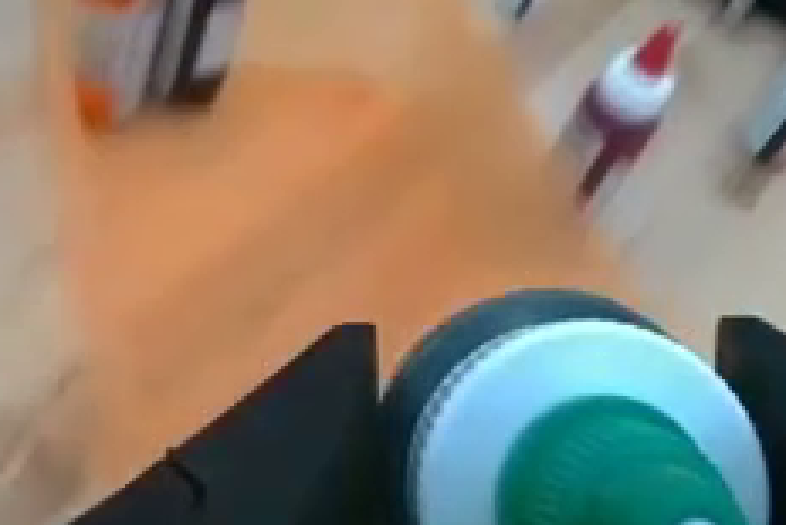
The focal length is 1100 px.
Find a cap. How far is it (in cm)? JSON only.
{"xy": [611, 502], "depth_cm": 7.6}
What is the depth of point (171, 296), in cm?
41.5
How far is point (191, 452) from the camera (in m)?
0.08
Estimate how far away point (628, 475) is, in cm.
7.7
